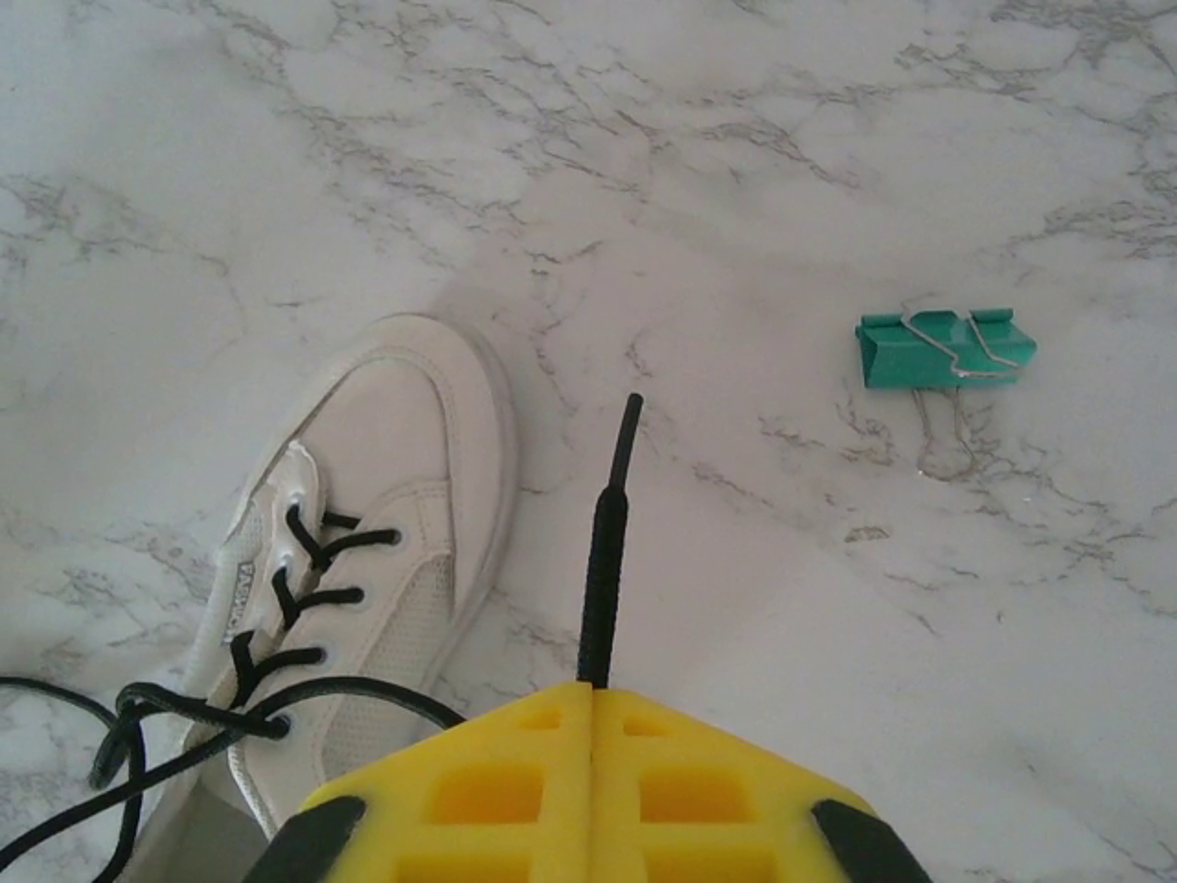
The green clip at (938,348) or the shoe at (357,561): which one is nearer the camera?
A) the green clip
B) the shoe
B
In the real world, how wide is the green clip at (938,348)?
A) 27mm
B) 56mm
A
